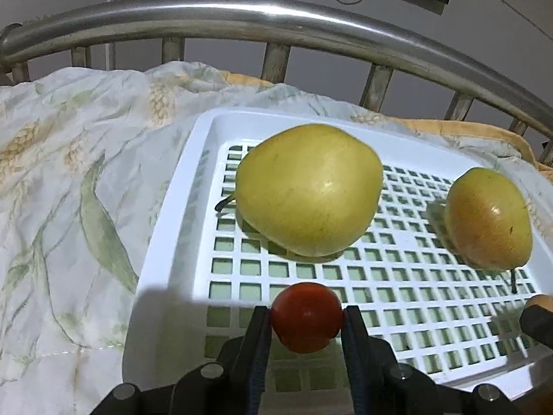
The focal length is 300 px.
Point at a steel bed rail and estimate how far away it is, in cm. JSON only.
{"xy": [233, 14], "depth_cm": 26.1}
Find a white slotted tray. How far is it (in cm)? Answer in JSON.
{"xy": [174, 214], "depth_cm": 14.2}
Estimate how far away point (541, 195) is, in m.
0.336
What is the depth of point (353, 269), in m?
0.175
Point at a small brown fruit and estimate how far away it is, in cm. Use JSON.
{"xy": [540, 303], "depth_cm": 13.9}
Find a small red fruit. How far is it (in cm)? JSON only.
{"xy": [306, 316], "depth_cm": 10.9}
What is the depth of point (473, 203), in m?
0.179
